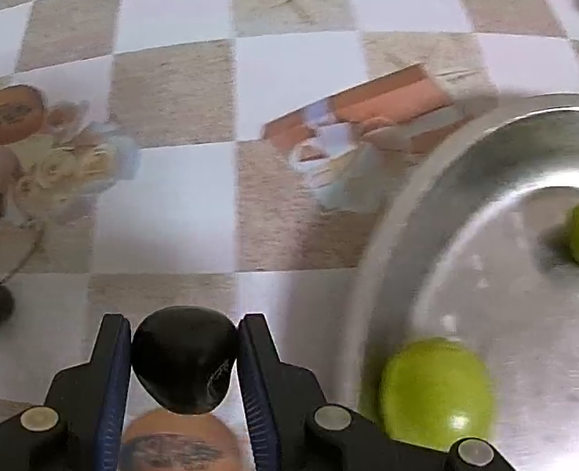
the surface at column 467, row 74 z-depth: 22.6 cm
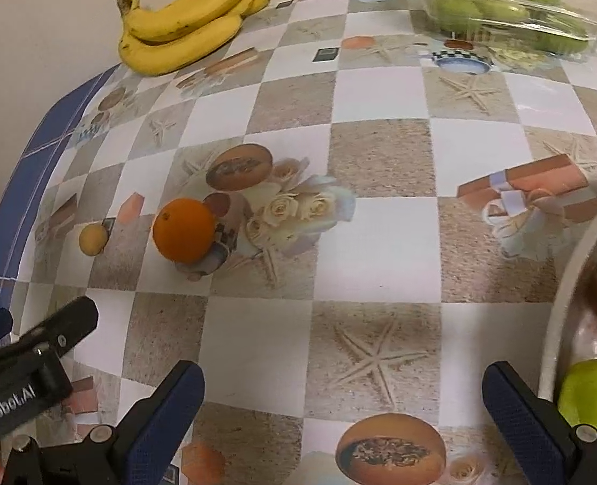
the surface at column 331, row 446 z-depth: 13.7 cm
